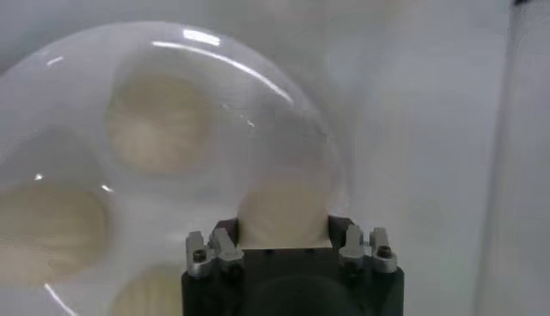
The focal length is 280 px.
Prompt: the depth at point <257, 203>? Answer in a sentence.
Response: Along the camera's viewing axis, point <257, 203> is 23.7 centimetres out.

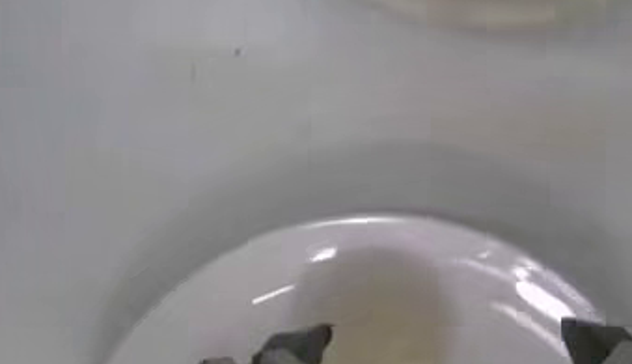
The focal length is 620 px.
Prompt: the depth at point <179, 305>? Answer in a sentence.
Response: Along the camera's viewing axis, point <179, 305> is 32.5 centimetres out.

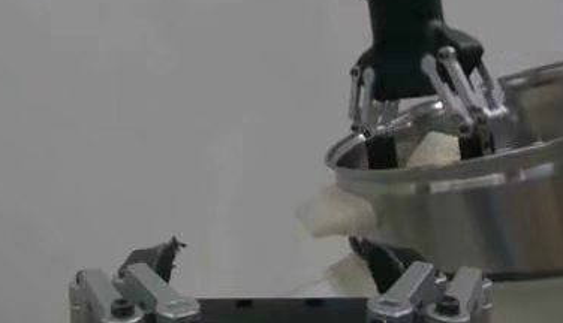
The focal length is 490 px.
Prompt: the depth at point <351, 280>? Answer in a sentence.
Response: Along the camera's viewing axis, point <351, 280> is 37.8 centimetres out.

